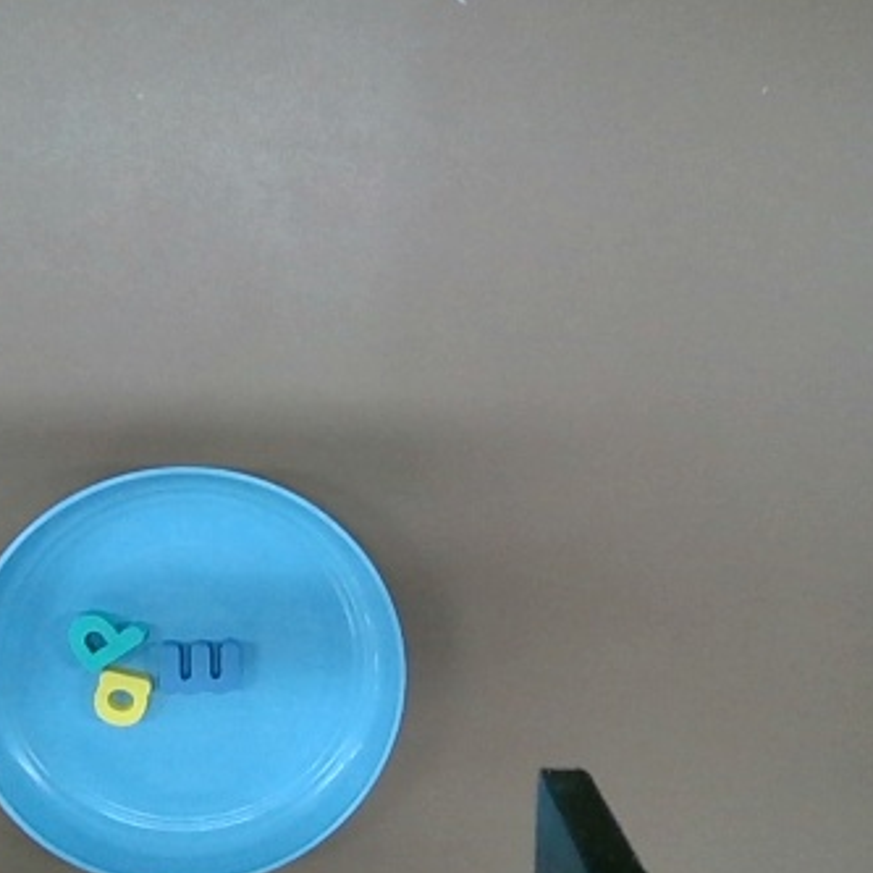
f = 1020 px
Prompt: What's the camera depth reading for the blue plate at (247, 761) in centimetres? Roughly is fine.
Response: 48 cm

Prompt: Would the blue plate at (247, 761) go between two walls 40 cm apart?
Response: yep

